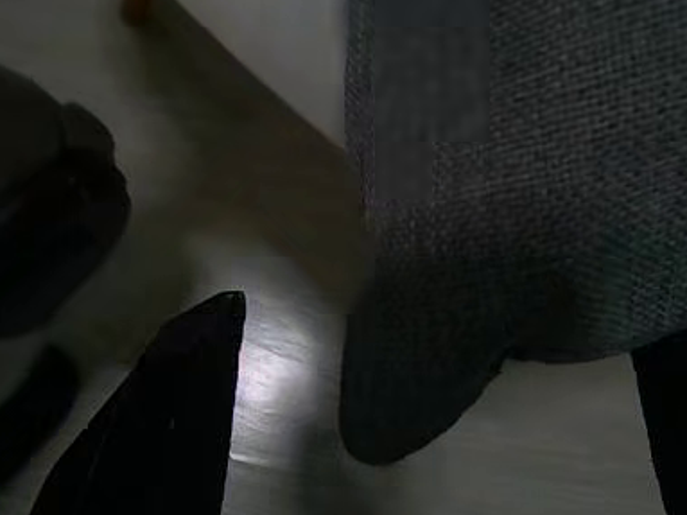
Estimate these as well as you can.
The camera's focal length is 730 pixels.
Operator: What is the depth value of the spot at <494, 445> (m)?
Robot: Close to 0.537 meters.
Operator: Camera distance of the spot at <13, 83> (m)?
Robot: Roughly 0.274 meters from the viewpoint.
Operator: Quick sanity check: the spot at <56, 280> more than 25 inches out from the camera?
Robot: no
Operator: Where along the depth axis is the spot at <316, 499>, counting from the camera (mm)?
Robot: Somewhere near 539 millimeters.
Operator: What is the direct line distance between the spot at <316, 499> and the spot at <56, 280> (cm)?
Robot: The distance is about 32.0 centimeters.
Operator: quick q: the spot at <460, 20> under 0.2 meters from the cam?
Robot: yes
